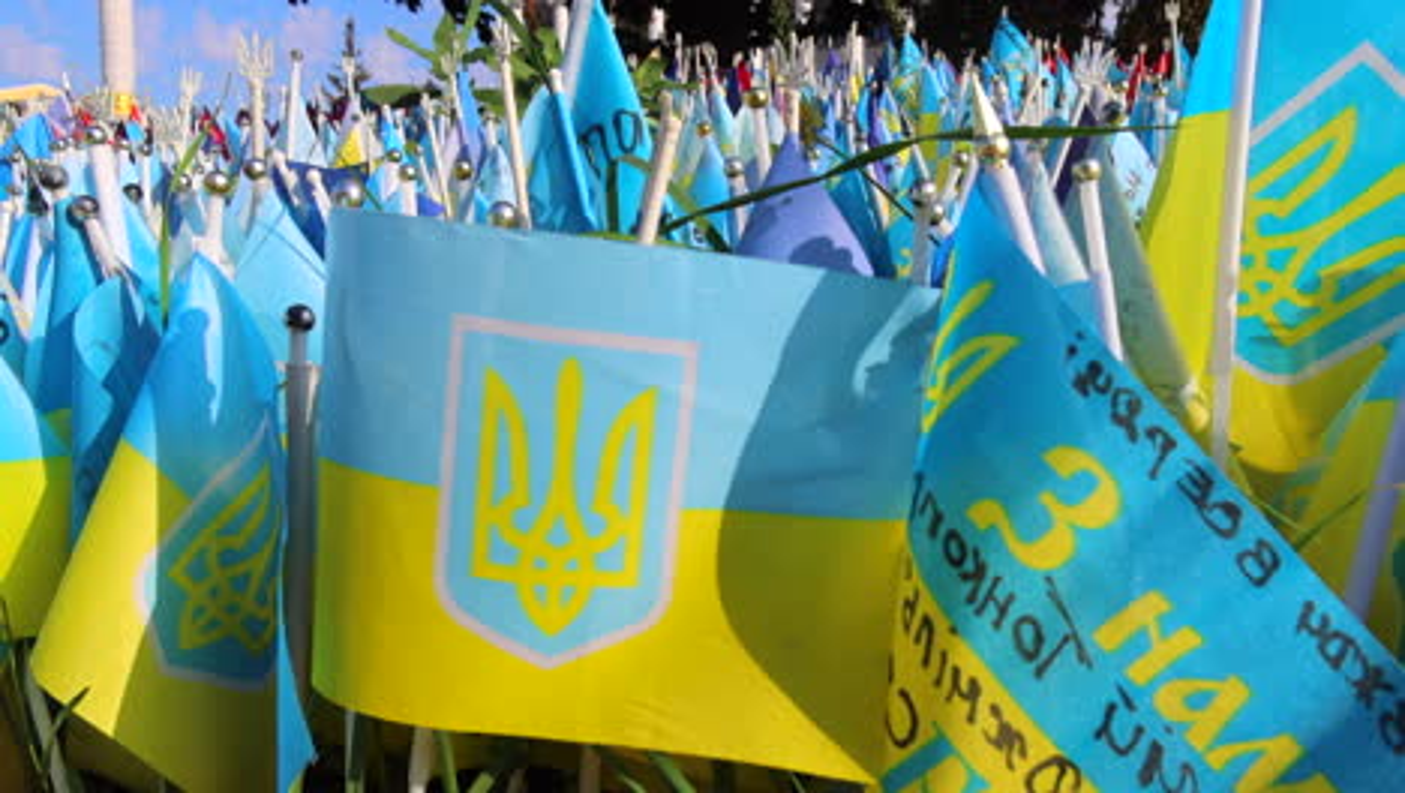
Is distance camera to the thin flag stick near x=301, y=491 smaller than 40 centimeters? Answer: no
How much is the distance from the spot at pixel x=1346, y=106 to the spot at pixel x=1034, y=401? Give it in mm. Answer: Looks like 239 millimeters.
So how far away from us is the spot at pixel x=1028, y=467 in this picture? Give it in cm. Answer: 65.0 centimeters from the camera.
